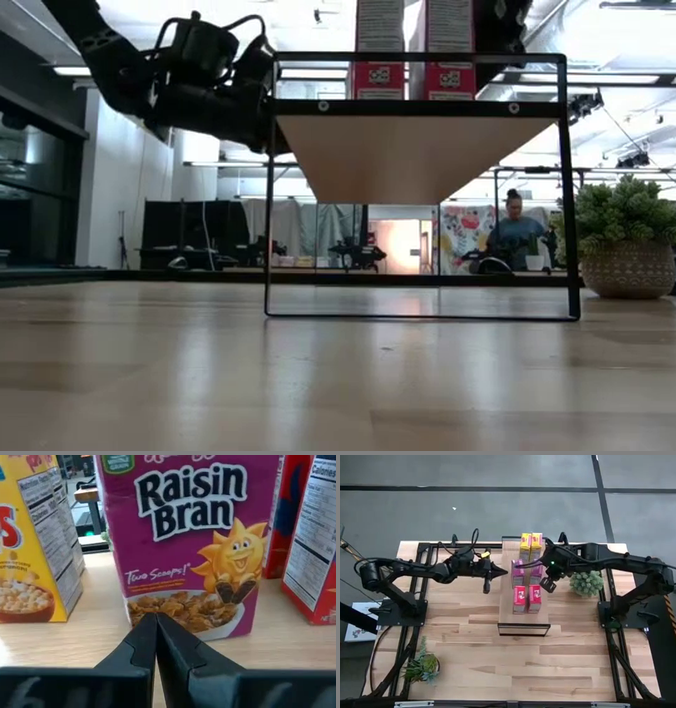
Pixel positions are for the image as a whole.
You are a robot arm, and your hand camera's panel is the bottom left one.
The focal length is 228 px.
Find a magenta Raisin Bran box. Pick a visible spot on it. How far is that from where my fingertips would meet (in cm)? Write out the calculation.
Where the fingertips would meet: at (157, 623), depth ≈ 11.0 cm
Magenta Raisin Bran box: at (192, 538), depth ≈ 10.5 cm
Forward = object depth - fingertip depth = 10.5 - 11.0 = -0.5 cm
Right of the fingertips ≈ 1.6 cm
Down from the fingertips ≈ -4.0 cm
Total distance = √(forward² + right² + down²) = √((-0.5)² + 1.6² + (-4.0)²) = 4.3 cm
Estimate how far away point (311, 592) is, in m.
0.139
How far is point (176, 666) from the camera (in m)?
0.070
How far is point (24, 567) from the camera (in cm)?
15.2
